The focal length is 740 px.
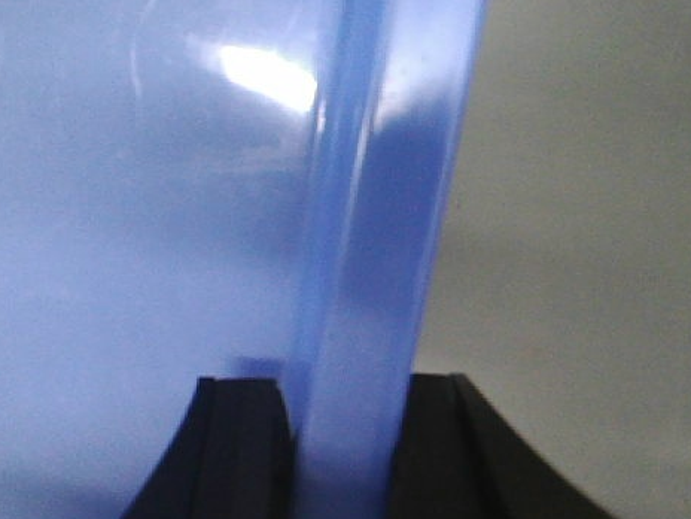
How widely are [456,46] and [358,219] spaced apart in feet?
0.09

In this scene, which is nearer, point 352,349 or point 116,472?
point 352,349

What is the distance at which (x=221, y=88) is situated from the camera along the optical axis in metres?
0.15

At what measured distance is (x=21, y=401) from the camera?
6.35 inches

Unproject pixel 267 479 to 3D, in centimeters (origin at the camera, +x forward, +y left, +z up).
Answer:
(8.6, 0.9, -2.5)

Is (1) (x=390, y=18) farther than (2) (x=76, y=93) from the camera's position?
No

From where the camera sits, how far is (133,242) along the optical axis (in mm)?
157

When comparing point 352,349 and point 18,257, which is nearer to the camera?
point 352,349

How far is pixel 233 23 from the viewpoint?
0.484 feet

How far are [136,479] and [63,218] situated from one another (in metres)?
0.06

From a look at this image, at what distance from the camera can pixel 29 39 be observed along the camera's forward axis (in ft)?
0.48

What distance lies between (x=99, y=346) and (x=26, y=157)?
1.70 inches

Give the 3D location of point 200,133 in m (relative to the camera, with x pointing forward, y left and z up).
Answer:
(0.152, 0.030, 0.026)

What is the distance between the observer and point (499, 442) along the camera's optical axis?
0.300 ft

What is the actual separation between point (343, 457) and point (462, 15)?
61mm

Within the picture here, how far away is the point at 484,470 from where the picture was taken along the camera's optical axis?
0.09 metres

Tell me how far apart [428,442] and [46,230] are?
0.10 meters

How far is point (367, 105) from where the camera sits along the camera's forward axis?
0.346 ft

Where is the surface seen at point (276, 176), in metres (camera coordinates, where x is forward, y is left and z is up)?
(0.154, 0.015, 0.017)

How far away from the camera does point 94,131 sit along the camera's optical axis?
0.15 metres
